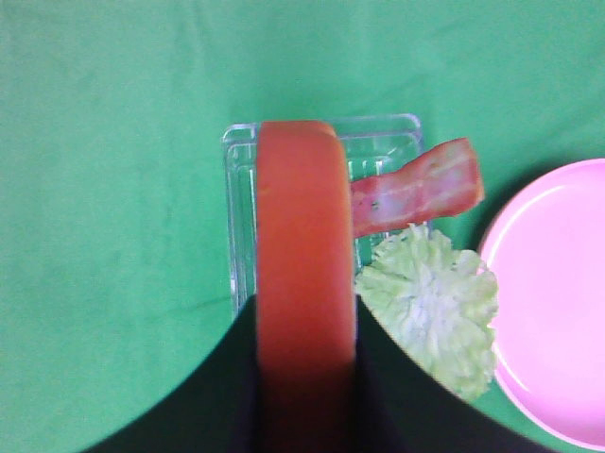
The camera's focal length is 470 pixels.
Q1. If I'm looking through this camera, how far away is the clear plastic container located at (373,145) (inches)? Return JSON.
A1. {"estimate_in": 14}

